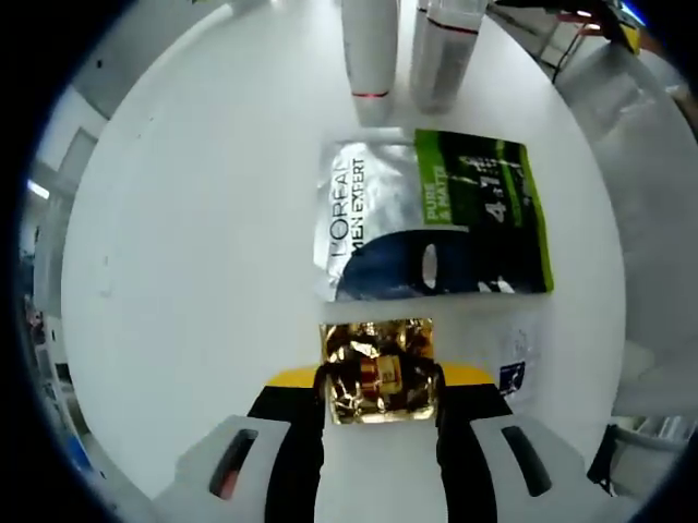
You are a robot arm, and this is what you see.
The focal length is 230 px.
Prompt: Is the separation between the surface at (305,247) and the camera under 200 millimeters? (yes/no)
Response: yes

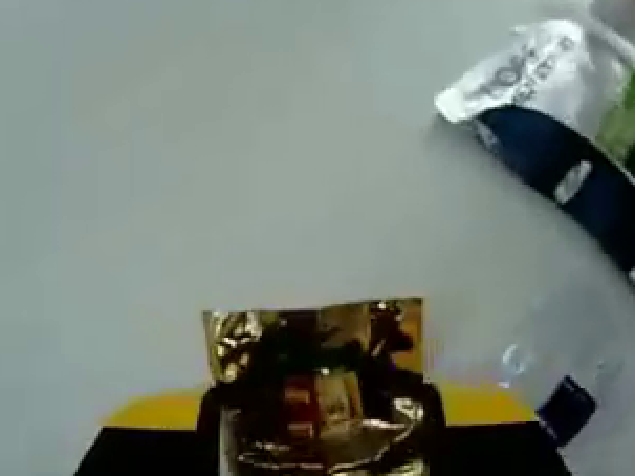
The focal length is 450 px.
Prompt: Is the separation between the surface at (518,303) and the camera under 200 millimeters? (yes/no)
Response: yes

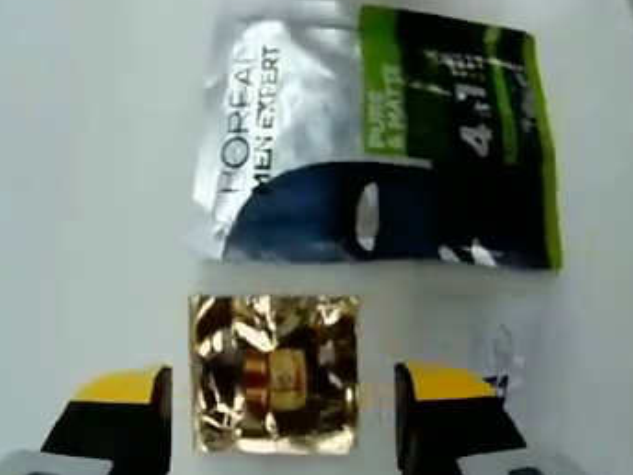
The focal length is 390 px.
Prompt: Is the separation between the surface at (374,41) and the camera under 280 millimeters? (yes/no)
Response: yes

